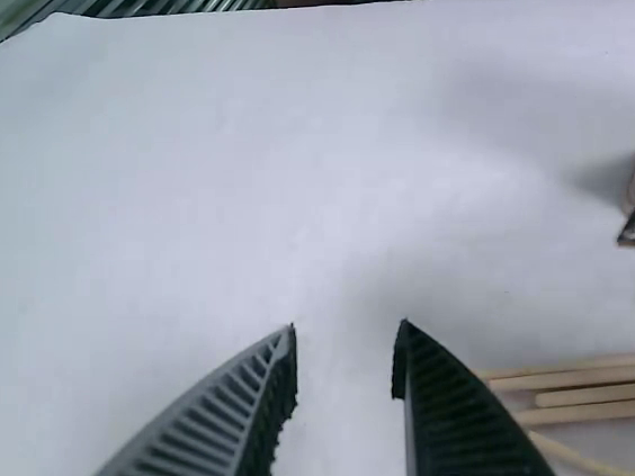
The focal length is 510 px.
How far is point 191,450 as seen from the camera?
0.088m

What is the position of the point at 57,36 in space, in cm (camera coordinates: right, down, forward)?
(-26.0, -20.2, 51.7)

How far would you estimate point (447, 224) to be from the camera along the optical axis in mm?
263

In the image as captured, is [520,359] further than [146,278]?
No

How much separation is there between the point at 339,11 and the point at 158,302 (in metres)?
0.297

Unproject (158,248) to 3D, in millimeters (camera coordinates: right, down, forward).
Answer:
(-92, 6, 294)

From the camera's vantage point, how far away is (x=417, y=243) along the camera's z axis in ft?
0.850

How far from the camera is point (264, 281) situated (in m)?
0.263

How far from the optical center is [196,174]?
0.331 meters

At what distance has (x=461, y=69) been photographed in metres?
0.347

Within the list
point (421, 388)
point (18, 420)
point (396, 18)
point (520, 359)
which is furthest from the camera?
point (396, 18)

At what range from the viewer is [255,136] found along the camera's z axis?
345mm

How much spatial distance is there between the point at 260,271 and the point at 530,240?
5.37 inches

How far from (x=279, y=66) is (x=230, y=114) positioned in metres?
0.062

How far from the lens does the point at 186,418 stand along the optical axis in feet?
0.317

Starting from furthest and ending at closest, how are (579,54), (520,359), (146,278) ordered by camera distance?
(579,54), (146,278), (520,359)

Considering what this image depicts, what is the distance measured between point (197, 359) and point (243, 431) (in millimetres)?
154

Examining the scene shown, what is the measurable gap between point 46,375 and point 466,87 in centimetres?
29.6

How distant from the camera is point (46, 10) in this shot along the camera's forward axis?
59.6 cm

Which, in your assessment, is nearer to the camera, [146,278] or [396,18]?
[146,278]

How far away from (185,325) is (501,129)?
211mm

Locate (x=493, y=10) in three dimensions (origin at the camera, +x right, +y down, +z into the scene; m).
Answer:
(0.133, -0.172, 0.386)

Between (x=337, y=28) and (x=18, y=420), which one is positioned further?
(x=337, y=28)
